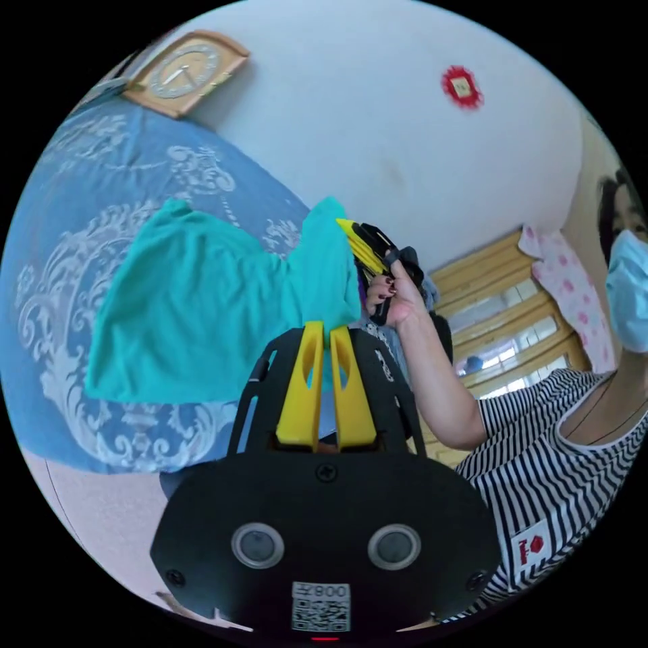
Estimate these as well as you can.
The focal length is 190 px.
Q: Point to the blue green shirt. Write 'not visible' for anything that's not in the picture.
A: (203, 310)
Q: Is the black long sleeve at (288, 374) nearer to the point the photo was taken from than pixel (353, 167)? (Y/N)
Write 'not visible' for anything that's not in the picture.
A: not visible
